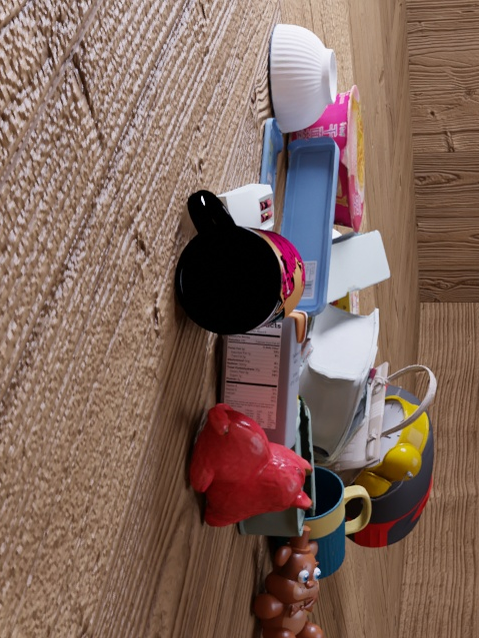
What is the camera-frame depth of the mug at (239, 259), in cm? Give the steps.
Opposite edges: (211, 192), (211, 332)
Physical size parallel to the image plane ≈ 11.1 cm
Size in the image = 332 - 192 = 140 px
Focal length ≈ 920 px
Depth = focal length · physical size / size in the image = 920 · 11.1 / 140 = 72.9 cm
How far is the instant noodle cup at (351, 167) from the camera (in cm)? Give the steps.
Opposite edges: (340, 92), (355, 231)
Physical size parallel to the image plane ≈ 17.4 cm
Size in the image = √((355 - 340)² + (231 - 92)²) = 140 px
Depth = focal length · physical size / size in the image = 920 · 17.4 / 140 = 114.3 cm
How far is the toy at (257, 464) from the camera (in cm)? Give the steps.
Opposite edges: (187, 468), (312, 468)
Physical size parallel to the image plane ≈ 10.1 cm
Size in the image = 312 - 187 = 125 px
Depth = focal length · physical size / size in the image = 920 · 10.1 / 125 = 74.3 cm
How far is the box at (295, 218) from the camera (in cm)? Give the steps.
Opposite edges: (318, 137), (308, 315)
Physical size parallel to the image plane ≈ 18.7 cm
Size in the image = √((318 - 308)² + (315 - 137)²) = 178 px
Depth = focal length · physical size / size in the image = 920 · 18.7 / 178 = 96.7 cm
